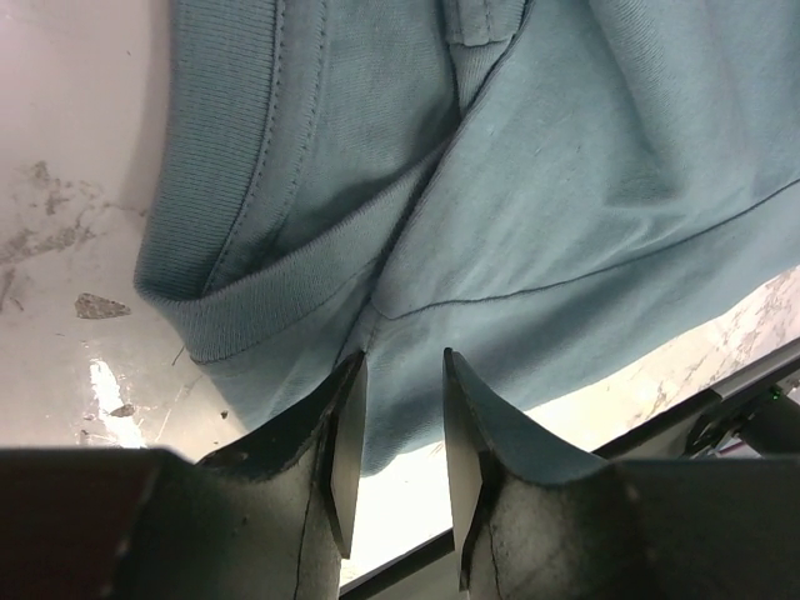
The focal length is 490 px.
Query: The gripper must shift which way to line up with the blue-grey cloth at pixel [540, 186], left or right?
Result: Easy: right.
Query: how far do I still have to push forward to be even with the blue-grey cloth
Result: Around 1.4 inches forward.
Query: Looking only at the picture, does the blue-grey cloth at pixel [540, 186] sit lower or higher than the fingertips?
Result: The blue-grey cloth at pixel [540, 186] is higher in the picture.
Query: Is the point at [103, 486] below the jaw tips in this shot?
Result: Yes.
